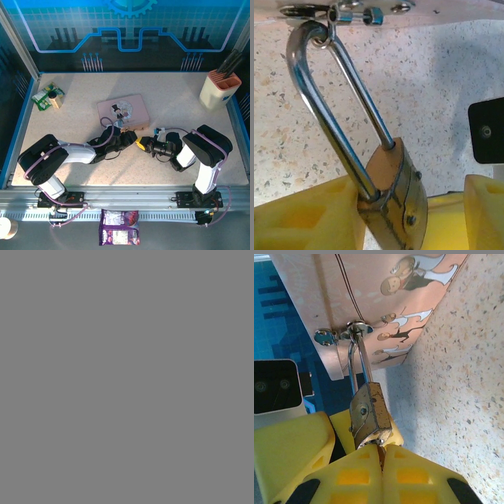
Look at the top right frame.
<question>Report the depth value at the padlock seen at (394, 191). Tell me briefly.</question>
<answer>From where the picture was taken, the padlock seen at (394, 191) is about 8 centimeters away.</answer>
